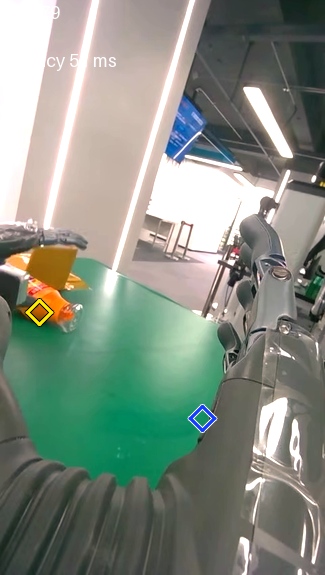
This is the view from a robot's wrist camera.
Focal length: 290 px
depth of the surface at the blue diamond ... 48.5cm
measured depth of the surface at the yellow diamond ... 56.0cm
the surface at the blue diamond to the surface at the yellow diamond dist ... 35.9cm
